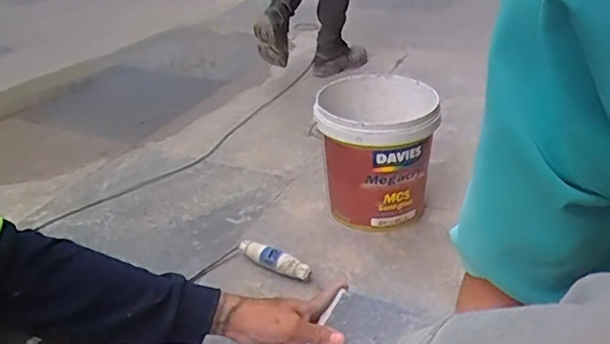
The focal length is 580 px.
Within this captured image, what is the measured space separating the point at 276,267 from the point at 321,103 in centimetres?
40.1

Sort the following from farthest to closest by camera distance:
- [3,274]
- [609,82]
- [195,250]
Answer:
[195,250]
[3,274]
[609,82]

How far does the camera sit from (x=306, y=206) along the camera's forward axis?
1571mm

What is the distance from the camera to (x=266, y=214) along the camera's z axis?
1529mm

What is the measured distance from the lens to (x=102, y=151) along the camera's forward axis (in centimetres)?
191.5

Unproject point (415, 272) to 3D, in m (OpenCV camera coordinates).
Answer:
(0.249, 0.227, 1.313)

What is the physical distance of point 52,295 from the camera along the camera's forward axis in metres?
0.610

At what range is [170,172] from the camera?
5.665ft

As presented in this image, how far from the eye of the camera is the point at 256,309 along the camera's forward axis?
626mm

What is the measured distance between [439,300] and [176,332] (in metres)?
0.717

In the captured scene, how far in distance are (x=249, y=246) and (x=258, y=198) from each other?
272 millimetres

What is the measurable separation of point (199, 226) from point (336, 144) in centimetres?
42.4

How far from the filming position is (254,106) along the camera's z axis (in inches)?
84.59

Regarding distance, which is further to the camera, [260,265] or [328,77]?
[328,77]

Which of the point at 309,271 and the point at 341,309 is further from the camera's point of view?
the point at 309,271

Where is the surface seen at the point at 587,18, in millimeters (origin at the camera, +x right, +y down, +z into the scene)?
(106, -58, 219)

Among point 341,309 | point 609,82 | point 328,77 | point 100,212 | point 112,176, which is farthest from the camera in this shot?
point 328,77

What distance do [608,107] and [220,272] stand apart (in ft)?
3.901

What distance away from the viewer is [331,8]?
2.147 metres

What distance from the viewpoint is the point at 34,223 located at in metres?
1.602

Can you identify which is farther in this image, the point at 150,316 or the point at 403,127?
the point at 403,127

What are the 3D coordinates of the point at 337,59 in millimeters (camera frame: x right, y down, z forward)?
(129, -444, 2299)

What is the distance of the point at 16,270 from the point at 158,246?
86.3 centimetres
